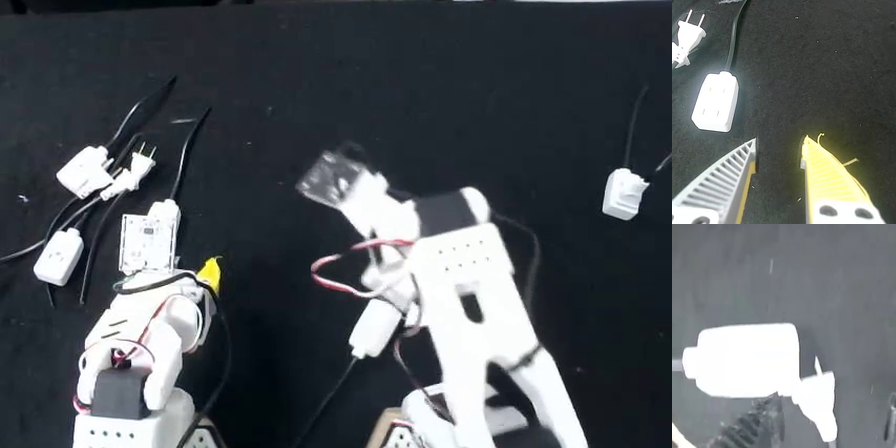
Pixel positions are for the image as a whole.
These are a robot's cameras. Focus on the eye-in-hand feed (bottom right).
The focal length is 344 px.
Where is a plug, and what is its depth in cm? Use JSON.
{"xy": [816, 397], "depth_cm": 19.9}
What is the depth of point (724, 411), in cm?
20.3
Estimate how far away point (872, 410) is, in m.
0.205
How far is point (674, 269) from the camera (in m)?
0.172
